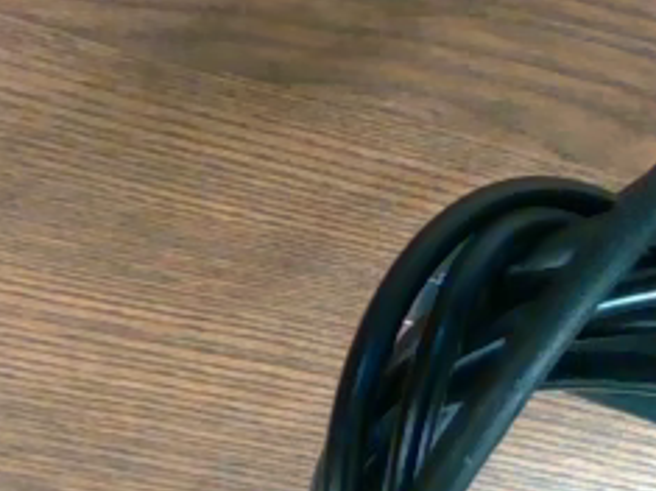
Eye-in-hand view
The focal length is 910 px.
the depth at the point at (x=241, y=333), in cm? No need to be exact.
21 cm
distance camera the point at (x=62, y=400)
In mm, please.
205 mm
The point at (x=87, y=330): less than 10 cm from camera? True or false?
false
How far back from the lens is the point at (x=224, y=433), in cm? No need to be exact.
21 cm
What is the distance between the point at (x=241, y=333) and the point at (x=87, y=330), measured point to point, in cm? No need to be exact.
3 cm
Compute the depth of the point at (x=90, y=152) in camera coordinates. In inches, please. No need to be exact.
8 in
